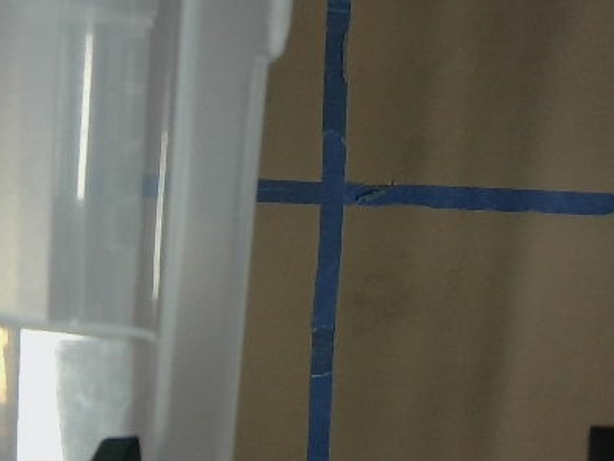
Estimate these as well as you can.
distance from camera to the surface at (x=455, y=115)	307 millimetres
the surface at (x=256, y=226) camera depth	319 millimetres
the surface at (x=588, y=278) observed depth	325 millimetres
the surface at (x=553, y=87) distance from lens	304 millimetres
